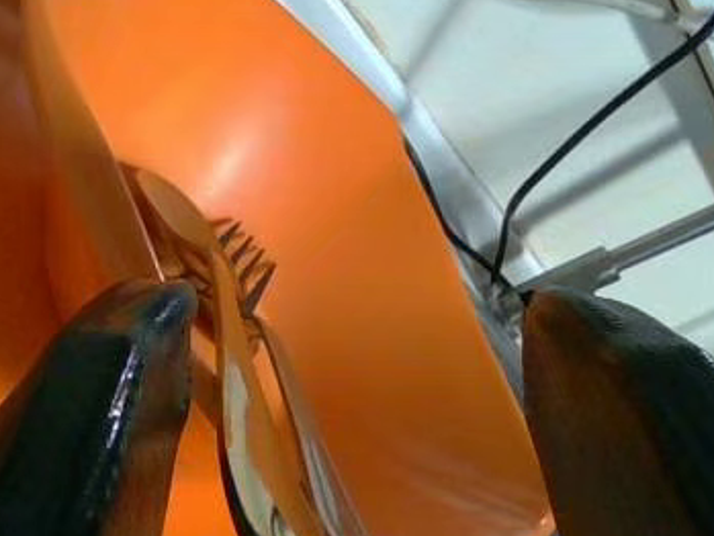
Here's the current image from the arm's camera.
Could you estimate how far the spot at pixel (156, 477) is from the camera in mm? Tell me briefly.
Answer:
Roughly 85 millimeters.
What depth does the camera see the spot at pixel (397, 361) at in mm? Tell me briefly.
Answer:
The camera is 288 millimeters from the spot at pixel (397, 361).
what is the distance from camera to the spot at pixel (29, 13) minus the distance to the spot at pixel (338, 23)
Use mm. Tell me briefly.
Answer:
That's about -372 millimeters.
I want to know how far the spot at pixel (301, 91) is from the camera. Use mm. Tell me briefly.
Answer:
289 millimeters from the camera.
